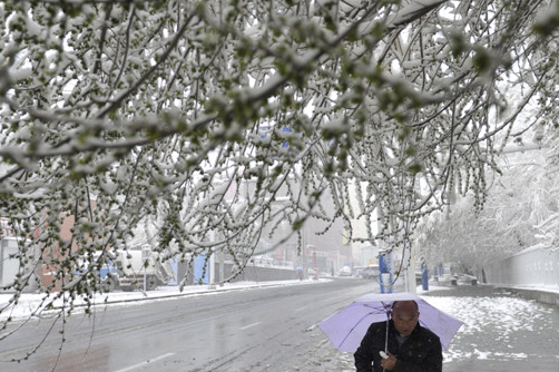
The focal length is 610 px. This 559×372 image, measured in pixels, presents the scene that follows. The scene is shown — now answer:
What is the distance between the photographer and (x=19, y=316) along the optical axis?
20.6 metres

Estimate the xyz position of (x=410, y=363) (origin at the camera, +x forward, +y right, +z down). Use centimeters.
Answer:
(454, 95, 130)

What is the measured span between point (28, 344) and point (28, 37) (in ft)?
40.3

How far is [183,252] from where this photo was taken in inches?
159

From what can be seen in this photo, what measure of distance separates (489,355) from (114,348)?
7.68m

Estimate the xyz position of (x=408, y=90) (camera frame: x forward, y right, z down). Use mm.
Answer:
(1543, 323, -240)

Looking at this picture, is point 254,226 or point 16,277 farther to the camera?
point 254,226

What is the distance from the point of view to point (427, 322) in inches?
211

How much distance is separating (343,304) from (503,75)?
22.5 meters

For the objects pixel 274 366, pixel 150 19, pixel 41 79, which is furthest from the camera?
pixel 274 366

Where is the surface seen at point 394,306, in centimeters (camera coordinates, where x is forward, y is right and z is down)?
(477, 89, 93)

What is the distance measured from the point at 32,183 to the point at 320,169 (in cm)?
260

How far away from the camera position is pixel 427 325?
5.34 m

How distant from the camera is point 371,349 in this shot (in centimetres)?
482

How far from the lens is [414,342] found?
4655mm

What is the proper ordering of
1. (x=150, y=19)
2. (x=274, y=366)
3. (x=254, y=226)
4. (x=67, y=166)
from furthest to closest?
(x=274, y=366) → (x=254, y=226) → (x=150, y=19) → (x=67, y=166)

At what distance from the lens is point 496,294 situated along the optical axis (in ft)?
104

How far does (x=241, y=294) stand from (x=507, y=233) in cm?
1636

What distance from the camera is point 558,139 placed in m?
13.3

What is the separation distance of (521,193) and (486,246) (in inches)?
432

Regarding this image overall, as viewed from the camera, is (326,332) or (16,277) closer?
(16,277)

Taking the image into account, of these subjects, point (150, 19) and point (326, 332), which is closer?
point (150, 19)

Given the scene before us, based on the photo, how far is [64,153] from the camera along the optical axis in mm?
1635
